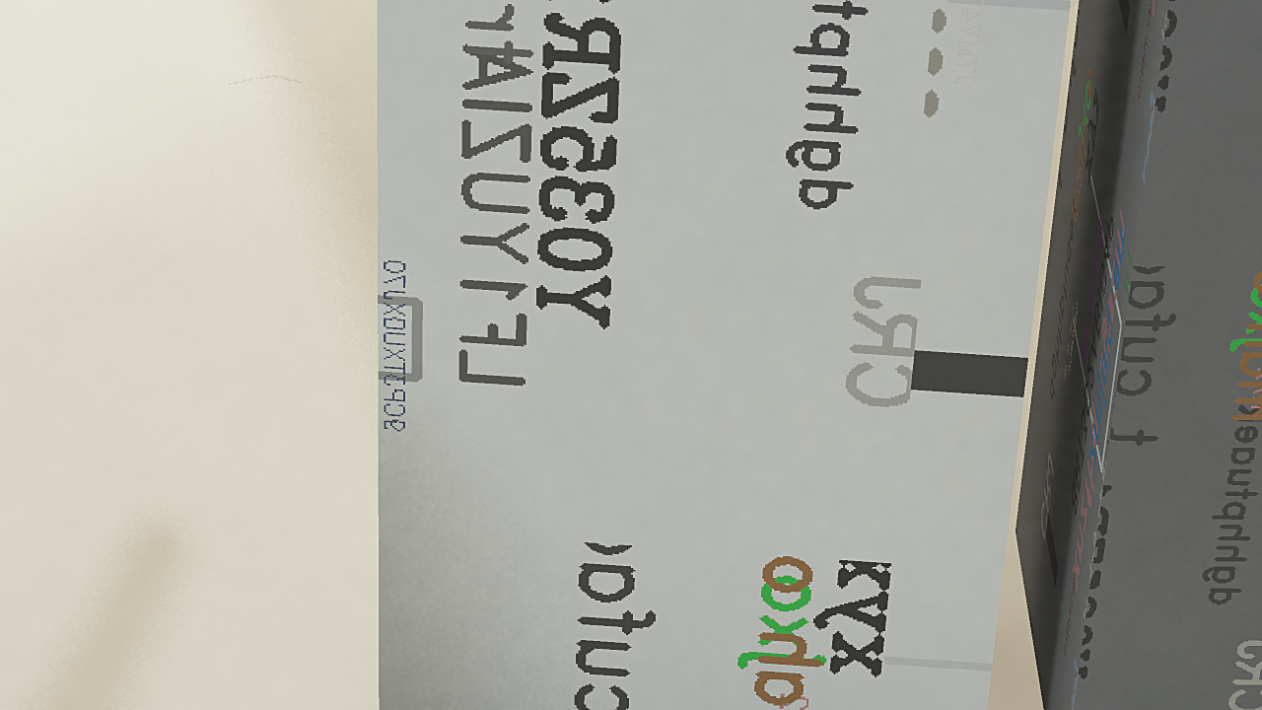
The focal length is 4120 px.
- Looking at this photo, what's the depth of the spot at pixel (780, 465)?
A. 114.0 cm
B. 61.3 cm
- B
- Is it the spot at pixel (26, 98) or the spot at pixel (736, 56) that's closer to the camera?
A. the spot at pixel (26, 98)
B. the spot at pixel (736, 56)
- B
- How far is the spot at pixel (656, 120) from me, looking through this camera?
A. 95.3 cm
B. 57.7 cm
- B
